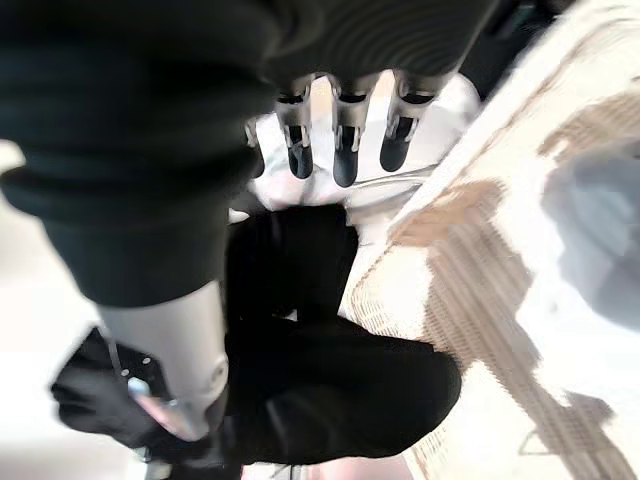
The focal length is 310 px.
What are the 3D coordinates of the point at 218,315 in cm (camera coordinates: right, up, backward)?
(-2.3, -1.6, -8.5)

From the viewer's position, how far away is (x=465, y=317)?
32.5 centimetres

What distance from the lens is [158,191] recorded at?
56 millimetres

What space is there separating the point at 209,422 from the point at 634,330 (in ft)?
0.888

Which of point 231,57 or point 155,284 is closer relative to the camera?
point 231,57

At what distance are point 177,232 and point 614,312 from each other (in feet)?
0.923

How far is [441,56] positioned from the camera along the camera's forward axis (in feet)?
0.231

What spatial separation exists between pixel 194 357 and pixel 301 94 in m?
0.107

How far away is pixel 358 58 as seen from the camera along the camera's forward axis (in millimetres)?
65

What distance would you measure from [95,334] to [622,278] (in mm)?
346

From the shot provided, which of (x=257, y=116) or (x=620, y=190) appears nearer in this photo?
(x=257, y=116)

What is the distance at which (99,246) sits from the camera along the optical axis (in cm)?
6.0

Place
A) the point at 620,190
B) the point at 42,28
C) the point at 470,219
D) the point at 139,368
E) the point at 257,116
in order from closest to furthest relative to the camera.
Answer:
the point at 42,28, the point at 257,116, the point at 139,368, the point at 620,190, the point at 470,219

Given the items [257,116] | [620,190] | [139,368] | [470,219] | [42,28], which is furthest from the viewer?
[470,219]

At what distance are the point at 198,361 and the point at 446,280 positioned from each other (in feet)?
1.033

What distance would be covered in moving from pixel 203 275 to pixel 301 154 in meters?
0.111

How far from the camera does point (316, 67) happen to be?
0.216 ft

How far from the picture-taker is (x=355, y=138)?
0.157m

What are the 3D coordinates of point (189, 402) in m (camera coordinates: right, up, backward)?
(-0.034, -0.044, -0.095)

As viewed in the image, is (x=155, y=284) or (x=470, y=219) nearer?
(x=155, y=284)

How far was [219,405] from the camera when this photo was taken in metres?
0.103

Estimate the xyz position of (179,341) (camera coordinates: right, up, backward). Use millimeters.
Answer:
(-32, -22, -80)

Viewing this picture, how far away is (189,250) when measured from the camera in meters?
0.066
